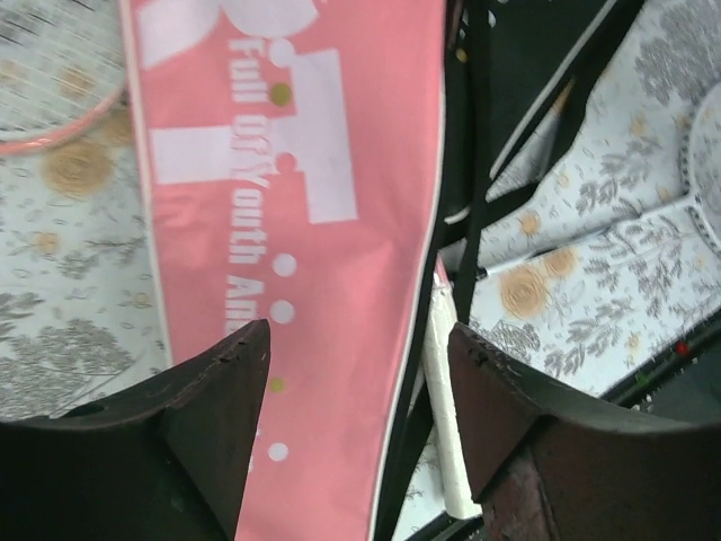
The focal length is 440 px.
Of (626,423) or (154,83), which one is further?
(154,83)

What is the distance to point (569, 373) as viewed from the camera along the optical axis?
1.149 feet

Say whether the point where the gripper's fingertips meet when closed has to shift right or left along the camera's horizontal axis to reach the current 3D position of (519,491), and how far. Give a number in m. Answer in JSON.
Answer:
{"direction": "right", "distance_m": 0.031}

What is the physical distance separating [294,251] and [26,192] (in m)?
0.182

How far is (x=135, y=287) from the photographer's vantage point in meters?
0.284

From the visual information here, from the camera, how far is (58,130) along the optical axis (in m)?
0.276

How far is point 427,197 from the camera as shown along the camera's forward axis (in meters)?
0.239

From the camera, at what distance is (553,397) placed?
0.084 metres

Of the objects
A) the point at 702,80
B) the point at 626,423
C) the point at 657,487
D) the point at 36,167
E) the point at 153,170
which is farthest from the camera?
the point at 702,80

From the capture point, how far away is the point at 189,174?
223mm

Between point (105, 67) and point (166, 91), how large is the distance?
102 millimetres

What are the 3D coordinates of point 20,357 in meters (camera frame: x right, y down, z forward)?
(-0.210, 0.051, 0.268)

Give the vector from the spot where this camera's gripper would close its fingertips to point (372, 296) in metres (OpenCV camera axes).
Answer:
(0.008, -0.007, 0.098)

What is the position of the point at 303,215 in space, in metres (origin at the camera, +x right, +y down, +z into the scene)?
(-0.031, -0.032, 0.237)

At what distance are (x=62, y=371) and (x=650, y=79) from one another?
0.507m

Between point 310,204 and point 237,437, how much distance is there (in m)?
0.148

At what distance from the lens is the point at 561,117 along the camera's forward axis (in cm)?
35.1

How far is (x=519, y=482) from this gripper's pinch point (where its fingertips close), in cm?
7.8

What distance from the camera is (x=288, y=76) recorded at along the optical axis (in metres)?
0.231

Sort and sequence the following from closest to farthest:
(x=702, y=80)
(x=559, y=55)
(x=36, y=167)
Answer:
(x=36, y=167), (x=559, y=55), (x=702, y=80)

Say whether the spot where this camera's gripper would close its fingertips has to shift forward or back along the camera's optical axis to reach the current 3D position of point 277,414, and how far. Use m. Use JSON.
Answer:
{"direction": "forward", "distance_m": 0.085}

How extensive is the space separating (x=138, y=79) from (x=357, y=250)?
14.2 centimetres

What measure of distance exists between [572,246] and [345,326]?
0.714ft

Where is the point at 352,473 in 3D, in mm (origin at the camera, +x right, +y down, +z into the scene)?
(-6, 118, 258)

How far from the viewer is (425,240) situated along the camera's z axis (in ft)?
0.802

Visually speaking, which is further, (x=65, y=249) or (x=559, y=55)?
(x=559, y=55)

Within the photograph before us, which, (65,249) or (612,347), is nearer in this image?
(65,249)
